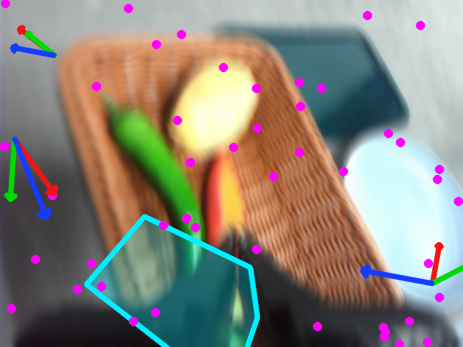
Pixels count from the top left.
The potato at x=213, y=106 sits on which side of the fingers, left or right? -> Left.
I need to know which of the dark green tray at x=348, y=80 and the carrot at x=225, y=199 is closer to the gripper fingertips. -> The carrot.
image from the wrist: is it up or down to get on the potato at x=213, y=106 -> Up.
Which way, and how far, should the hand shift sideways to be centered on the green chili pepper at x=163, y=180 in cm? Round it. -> 5 centimetres to the left.
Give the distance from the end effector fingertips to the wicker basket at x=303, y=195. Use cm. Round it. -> 18 centimetres.
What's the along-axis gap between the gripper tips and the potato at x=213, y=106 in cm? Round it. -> 14 centimetres.
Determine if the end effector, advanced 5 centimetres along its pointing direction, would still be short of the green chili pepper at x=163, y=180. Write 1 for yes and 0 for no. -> 1
